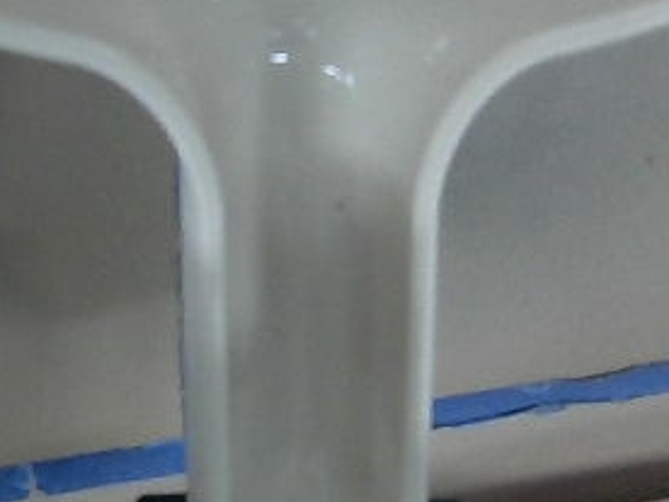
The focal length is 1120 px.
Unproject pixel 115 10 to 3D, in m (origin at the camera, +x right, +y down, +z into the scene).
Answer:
(-0.027, -0.029, 0.137)

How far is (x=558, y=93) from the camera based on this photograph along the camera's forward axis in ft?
0.732

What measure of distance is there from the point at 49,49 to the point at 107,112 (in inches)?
2.57

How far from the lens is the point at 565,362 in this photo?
24.7cm

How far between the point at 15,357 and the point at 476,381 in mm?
97

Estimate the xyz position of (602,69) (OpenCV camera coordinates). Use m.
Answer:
(0.051, -0.035, 0.224)

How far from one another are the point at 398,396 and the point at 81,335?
86 millimetres

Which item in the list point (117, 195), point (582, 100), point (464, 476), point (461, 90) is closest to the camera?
point (461, 90)

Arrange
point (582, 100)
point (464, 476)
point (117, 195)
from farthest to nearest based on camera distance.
point (464, 476) > point (582, 100) > point (117, 195)

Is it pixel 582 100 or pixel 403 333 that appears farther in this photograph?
pixel 582 100

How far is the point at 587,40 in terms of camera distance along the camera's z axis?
0.141 m

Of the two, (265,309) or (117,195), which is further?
(117,195)

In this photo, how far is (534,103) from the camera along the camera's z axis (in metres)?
0.222

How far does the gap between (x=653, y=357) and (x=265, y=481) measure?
13.5 centimetres

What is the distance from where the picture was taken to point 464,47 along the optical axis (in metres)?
0.142

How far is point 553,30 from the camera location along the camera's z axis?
14.1cm

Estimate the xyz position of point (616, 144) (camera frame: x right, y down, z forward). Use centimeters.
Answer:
(5.6, -2.1, 23.1)

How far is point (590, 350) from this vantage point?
24.9cm

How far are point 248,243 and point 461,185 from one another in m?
0.089

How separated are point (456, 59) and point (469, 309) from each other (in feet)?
0.328

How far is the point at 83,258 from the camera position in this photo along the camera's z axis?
20.3cm

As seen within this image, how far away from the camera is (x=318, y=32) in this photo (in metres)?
0.145

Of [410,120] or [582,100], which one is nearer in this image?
[410,120]
